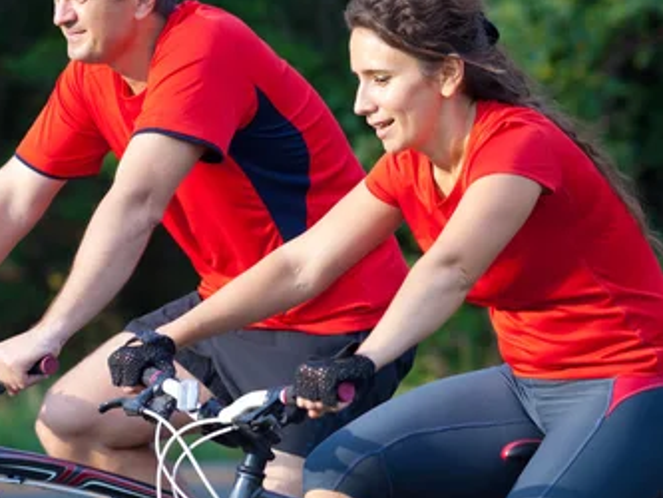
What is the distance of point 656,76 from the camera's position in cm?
4110

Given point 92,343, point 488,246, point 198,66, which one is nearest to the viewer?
point 488,246

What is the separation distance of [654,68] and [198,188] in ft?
103

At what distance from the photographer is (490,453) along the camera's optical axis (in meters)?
8.36

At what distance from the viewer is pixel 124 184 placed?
8962 millimetres

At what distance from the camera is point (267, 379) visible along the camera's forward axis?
9.72m

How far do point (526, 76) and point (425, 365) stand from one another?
25.5m

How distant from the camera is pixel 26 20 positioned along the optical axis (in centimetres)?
4344

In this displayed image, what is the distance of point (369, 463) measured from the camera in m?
8.23

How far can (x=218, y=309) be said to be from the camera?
333 inches

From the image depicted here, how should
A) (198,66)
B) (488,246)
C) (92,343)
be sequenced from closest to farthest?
1. (488,246)
2. (198,66)
3. (92,343)

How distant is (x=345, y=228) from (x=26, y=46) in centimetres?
3485

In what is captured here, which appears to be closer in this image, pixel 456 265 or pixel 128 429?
pixel 456 265

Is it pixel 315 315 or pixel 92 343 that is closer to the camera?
pixel 315 315

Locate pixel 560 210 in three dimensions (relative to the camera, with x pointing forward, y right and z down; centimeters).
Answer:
(808, 43, -7)

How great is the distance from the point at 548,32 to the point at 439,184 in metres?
26.5

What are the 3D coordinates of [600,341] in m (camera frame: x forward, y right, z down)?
(8.20, 0.51, 0.18)

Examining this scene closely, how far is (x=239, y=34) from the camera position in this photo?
31.4 feet

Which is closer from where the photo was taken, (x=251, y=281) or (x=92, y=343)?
(x=251, y=281)

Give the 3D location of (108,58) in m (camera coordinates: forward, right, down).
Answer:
(9.42, -0.49, -0.42)

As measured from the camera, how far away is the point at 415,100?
8.09 metres

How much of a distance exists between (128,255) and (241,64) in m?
0.75

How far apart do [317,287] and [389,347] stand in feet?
2.51
